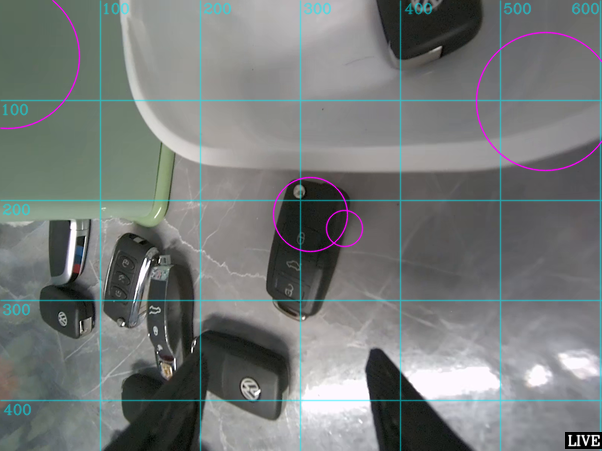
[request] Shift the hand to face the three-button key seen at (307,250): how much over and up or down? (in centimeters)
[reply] 1.4 to the right, 2.1 up
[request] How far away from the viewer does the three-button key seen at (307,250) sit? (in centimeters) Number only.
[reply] 12.2
